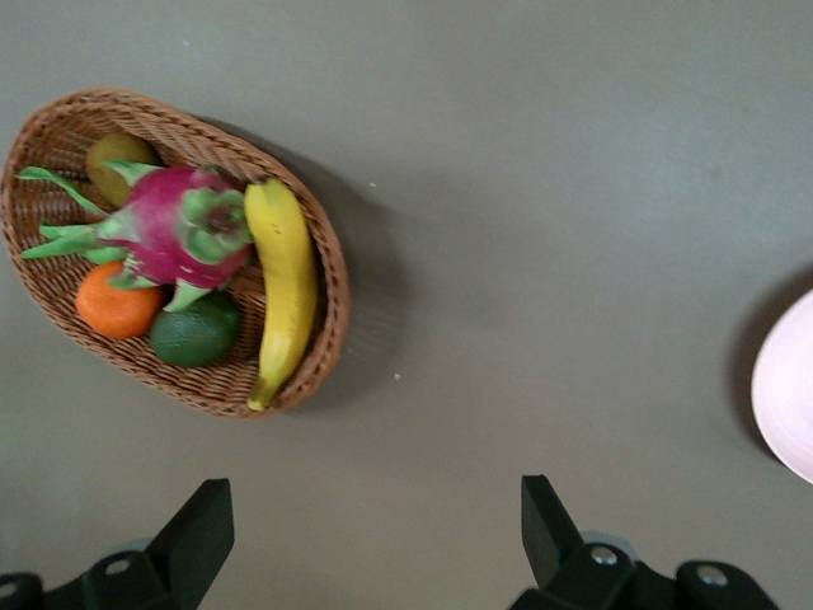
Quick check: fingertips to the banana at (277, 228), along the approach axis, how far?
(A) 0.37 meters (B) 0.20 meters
(B)
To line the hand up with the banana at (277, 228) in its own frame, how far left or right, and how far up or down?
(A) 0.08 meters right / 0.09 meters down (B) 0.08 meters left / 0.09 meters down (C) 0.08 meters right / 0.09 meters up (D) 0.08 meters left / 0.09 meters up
(D)
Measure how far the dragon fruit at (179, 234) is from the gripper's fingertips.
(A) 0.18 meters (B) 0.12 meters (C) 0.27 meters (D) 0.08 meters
(C)
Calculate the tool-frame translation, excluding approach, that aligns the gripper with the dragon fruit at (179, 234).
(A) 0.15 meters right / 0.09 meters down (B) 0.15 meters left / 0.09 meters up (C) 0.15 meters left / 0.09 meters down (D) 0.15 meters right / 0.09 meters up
(B)
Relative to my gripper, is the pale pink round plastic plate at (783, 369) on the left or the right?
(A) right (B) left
(A)
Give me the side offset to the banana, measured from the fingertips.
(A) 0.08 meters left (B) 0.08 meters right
(A)
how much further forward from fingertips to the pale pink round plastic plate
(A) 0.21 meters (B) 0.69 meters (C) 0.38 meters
(A)
